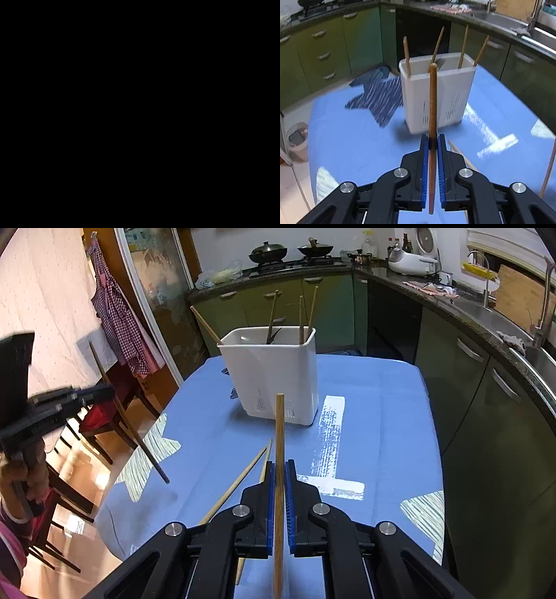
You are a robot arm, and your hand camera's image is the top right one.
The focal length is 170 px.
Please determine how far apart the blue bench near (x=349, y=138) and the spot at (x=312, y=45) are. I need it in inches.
Somewhere around 50.7 in.

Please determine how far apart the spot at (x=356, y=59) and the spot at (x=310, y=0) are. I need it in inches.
Somewhere around 31.3 in.

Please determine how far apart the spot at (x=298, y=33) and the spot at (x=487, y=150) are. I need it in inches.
Somewhere around 59.9 in.

